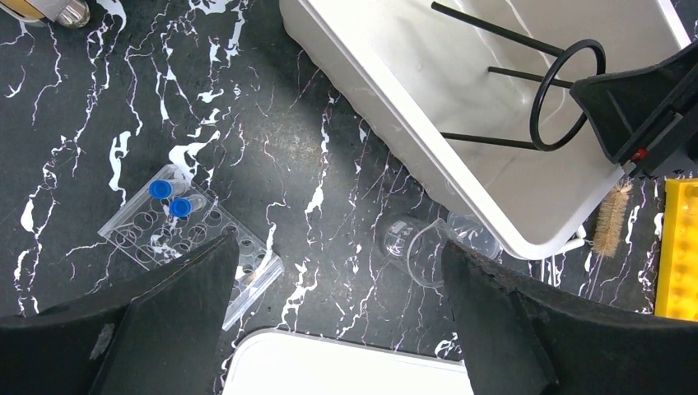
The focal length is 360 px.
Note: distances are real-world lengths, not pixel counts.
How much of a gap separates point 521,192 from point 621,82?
0.110 metres

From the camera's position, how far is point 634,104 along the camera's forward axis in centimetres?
22.9

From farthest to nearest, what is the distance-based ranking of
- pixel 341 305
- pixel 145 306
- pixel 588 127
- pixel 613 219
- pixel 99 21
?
1. pixel 613 219
2. pixel 341 305
3. pixel 588 127
4. pixel 99 21
5. pixel 145 306

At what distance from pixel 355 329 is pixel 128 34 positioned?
0.349 metres

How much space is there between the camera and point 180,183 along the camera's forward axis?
0.310 metres

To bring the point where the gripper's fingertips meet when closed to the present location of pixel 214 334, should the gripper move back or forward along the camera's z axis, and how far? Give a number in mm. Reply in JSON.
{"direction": "back", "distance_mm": 25}

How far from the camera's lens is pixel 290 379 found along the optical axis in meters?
0.356

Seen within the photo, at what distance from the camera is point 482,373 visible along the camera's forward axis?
105 millimetres

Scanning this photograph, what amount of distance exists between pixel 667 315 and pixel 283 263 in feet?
1.754

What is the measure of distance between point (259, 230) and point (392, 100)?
0.639 ft

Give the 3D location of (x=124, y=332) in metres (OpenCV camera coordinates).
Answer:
(-0.045, 0.027, 0.073)

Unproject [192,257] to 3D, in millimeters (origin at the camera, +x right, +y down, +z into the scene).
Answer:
(-50, 19, 117)

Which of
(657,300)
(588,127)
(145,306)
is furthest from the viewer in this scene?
(657,300)

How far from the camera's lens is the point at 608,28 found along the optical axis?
291mm

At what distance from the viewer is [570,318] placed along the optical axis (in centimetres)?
6.6

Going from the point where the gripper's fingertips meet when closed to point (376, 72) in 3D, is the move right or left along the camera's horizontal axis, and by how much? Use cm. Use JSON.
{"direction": "right", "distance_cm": 2.2}

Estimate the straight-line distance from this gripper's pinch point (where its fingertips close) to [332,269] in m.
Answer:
0.223

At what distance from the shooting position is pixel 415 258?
15.26 inches

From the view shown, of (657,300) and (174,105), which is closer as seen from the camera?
(174,105)

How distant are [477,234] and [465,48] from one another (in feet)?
0.666

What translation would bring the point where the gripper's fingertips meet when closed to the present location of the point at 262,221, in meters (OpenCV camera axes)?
(-0.075, 0.002, 0.192)

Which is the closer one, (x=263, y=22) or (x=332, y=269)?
(x=263, y=22)

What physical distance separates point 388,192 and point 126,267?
0.843 ft

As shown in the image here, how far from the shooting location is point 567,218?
0.848 feet

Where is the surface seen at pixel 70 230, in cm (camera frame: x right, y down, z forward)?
(-23.2, 2.5, 30.0)

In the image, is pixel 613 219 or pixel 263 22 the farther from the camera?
pixel 613 219

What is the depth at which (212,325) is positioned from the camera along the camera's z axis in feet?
0.403
